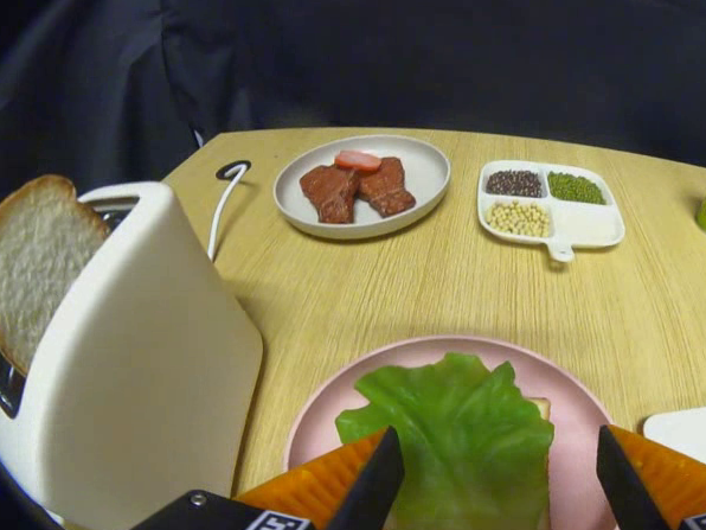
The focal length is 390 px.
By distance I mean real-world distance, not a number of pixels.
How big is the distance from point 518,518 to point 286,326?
24.1 cm

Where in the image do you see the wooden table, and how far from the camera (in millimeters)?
(656, 312), 268 millimeters

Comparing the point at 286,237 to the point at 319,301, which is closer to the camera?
the point at 319,301

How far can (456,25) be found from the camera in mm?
531

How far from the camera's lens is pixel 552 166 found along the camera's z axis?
1.448 ft

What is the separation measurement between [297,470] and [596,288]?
12.37 inches

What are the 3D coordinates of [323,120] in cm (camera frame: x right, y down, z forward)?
(-8.5, -34.7, 78.8)

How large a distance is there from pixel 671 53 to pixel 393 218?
56.9 centimetres

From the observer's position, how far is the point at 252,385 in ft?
0.86

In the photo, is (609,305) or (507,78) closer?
(609,305)

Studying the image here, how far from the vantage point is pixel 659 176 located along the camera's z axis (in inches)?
17.41

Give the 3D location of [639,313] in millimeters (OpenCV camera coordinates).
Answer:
(249, 50, 272)

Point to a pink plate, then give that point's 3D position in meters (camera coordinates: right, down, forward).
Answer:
(582, 500), at (0.122, 0.168, 0.163)

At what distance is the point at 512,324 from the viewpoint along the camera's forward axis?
0.29m

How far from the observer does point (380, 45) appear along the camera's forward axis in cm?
61.5

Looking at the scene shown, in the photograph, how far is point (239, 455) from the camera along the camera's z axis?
0.793 feet

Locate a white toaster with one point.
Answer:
(136, 359)

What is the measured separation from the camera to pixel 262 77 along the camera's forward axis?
0.77m

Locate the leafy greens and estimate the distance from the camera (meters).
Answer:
[462, 446], 0.193 meters

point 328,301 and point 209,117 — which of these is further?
point 209,117

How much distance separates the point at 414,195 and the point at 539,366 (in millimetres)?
280
